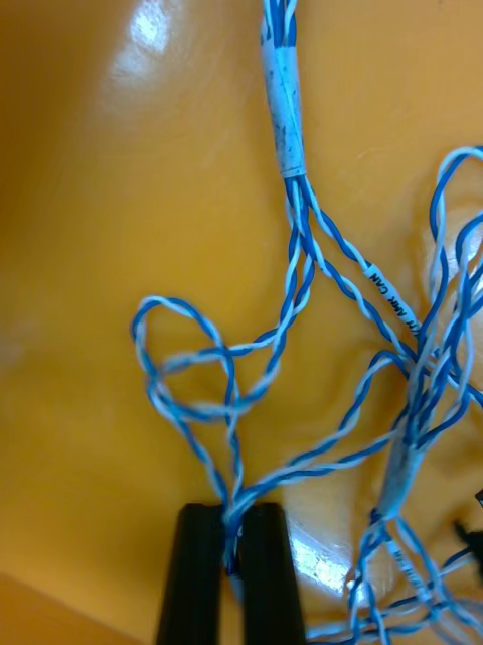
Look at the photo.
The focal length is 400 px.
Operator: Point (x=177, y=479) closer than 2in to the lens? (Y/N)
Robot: N
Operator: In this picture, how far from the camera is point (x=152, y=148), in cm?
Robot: 7.6cm
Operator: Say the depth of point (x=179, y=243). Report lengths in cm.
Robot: 8.1cm
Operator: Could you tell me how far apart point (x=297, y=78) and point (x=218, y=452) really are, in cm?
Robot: 7.9cm
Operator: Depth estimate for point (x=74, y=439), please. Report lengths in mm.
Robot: 97mm
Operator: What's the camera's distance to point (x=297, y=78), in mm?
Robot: 65mm
